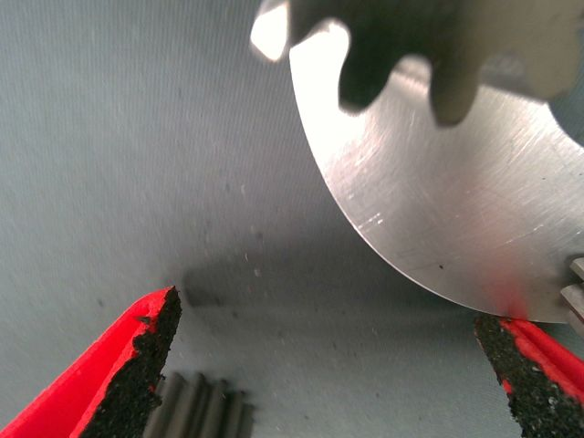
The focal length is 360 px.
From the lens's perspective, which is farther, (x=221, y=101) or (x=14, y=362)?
(x=14, y=362)

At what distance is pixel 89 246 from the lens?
0.099m

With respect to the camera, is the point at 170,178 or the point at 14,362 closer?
the point at 170,178

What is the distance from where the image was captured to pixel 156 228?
0.095 meters

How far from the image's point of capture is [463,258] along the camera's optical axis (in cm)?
8.6

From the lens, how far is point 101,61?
0.077 metres

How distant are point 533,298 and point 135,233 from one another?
10.5 cm

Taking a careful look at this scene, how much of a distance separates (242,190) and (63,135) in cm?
4.5

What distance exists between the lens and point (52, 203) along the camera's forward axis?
94mm

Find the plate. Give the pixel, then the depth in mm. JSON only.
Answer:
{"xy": [455, 210], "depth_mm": 79}

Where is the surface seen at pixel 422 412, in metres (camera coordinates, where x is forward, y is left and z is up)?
(0.121, -0.043, -0.065)

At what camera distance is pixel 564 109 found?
0.225ft

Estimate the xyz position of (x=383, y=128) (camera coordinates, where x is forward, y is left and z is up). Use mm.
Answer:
(73, -18, 20)

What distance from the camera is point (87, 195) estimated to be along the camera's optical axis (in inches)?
3.63

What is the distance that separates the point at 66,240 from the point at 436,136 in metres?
0.099

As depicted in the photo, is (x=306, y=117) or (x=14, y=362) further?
(x=14, y=362)

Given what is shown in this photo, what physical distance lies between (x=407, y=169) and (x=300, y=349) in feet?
0.216

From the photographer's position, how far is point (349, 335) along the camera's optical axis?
0.354ft
